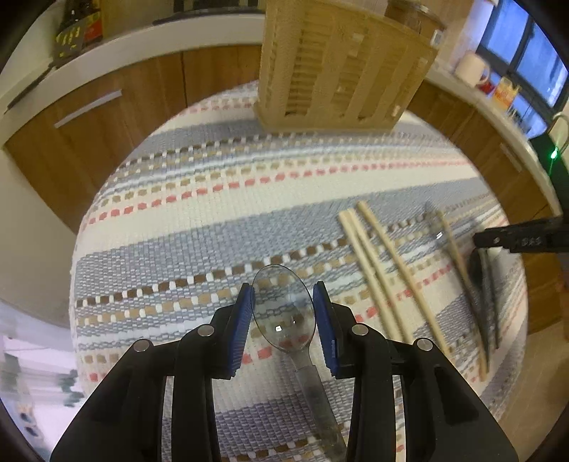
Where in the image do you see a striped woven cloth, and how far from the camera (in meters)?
[221, 184], 0.168 meters

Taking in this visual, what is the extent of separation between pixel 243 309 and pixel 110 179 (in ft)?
0.588

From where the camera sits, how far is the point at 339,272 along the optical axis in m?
0.149

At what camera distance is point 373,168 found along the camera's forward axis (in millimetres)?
207

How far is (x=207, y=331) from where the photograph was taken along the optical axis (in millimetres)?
78

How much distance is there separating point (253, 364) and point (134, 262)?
0.345 ft

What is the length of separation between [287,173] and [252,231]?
64 mm

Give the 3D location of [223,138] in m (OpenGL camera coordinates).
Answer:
(-0.059, 0.096, -0.194)

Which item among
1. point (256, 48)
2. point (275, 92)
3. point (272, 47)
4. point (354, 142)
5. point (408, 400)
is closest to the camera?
point (408, 400)

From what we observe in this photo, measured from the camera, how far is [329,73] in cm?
15.2

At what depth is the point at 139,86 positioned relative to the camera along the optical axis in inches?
8.83

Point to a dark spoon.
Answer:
(480, 270)

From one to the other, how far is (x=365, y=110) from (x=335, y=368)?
0.796 ft

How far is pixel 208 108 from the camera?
21.5cm

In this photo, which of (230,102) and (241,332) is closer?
(241,332)

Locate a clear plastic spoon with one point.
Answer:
(282, 311)

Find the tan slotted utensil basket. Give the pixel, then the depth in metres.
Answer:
(341, 70), 0.150 metres

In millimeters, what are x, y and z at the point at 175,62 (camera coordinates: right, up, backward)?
(-165, 264, -222)

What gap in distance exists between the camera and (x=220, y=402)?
0.098 metres

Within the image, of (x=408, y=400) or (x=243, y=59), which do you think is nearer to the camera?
(x=408, y=400)

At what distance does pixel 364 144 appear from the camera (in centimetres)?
22.3
